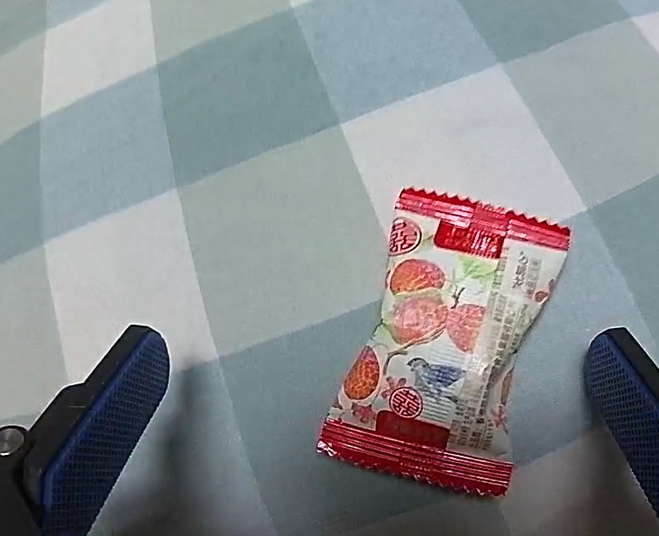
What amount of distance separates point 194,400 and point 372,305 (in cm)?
5.5

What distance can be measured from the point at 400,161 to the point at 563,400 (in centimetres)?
7.9

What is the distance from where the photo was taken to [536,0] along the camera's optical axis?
14.6cm

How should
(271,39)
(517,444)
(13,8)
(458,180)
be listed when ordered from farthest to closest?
(13,8)
(271,39)
(458,180)
(517,444)

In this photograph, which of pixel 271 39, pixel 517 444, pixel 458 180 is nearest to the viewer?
pixel 517 444

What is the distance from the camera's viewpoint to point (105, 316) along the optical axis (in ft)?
0.477

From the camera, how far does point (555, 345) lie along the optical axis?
12.0 centimetres

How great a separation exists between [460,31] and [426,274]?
0.278ft

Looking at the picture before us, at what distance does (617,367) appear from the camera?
96mm

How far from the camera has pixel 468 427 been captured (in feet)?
0.360

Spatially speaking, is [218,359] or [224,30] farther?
[224,30]

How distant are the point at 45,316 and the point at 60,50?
11.2cm

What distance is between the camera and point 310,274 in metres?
0.137

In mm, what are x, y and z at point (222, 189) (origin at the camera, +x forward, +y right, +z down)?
(149, -32, -23)

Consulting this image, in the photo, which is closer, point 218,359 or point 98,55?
point 218,359

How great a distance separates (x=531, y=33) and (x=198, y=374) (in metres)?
0.145

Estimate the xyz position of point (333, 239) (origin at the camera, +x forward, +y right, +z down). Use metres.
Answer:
(0.139, 0.001, -0.008)

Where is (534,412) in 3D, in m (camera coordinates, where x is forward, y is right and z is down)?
(0.117, 0.050, 0.037)

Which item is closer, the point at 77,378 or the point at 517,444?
the point at 517,444

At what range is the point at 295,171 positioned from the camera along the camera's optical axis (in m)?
0.146

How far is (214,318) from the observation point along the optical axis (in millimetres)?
139

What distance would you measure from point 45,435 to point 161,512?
64 mm

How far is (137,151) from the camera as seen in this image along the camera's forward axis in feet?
0.519
